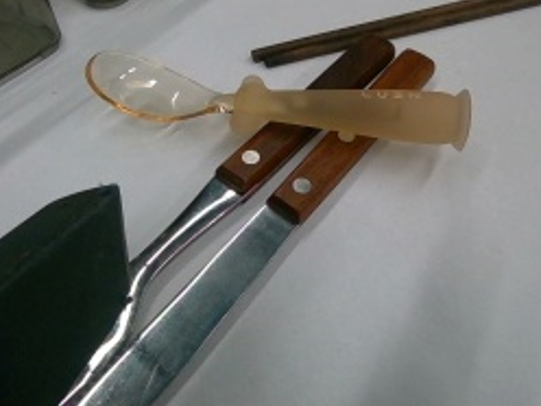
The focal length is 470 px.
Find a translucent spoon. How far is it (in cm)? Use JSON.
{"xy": [413, 116], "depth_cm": 15.4}
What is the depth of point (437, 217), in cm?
15.9
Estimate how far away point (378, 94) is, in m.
0.158
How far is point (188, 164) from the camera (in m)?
0.163
